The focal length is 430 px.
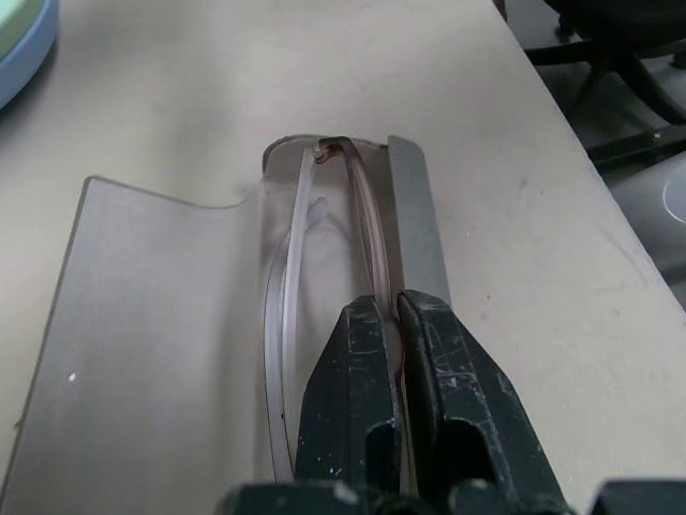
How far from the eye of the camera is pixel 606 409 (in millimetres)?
128

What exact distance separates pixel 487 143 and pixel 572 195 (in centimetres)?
4.0

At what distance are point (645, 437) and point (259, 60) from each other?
0.217m

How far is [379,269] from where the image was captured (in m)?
0.112

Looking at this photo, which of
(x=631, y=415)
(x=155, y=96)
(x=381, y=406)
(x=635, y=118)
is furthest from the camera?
(x=635, y=118)

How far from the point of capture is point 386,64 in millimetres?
202

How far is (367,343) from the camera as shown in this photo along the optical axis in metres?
0.076

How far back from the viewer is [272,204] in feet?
0.493

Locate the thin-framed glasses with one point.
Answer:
(362,221)

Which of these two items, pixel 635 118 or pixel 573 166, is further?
pixel 635 118

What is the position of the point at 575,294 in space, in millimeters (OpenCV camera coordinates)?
(80, 12, 145)

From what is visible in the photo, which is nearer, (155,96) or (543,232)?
(543,232)

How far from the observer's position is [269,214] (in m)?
0.150

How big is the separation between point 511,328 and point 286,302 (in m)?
0.076

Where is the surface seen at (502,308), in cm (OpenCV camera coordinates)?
(5.5, 1.6, 14.5)

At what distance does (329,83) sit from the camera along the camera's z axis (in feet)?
0.652

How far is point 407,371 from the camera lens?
0.080 meters

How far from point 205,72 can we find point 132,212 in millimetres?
86
